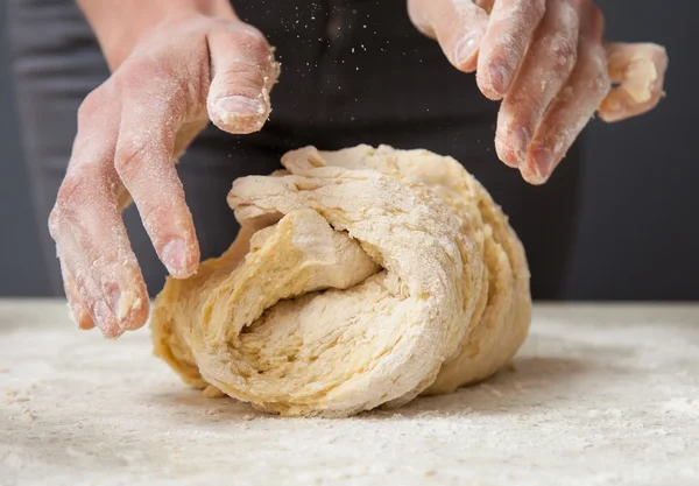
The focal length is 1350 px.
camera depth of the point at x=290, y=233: 711 mm
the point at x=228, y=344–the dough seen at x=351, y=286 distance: 73 mm
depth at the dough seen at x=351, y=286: 732 mm
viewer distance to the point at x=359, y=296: 725 mm
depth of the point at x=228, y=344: 718 mm
